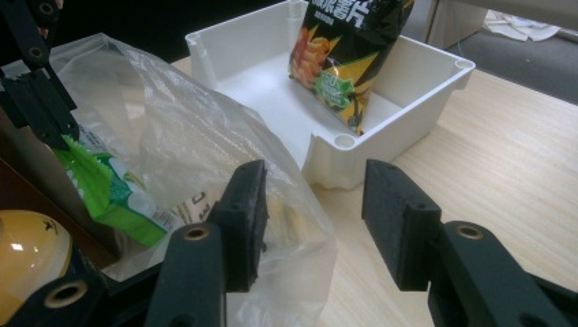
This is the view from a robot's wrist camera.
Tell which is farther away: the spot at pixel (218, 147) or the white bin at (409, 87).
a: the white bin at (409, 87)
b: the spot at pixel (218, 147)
a: the white bin at (409, 87)

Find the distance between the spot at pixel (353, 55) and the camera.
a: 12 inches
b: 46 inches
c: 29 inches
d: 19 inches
a: 12 inches

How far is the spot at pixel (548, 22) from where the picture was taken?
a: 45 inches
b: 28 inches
a: 45 inches

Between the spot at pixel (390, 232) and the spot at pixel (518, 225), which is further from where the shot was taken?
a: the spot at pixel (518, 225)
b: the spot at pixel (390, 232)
a: the spot at pixel (518, 225)

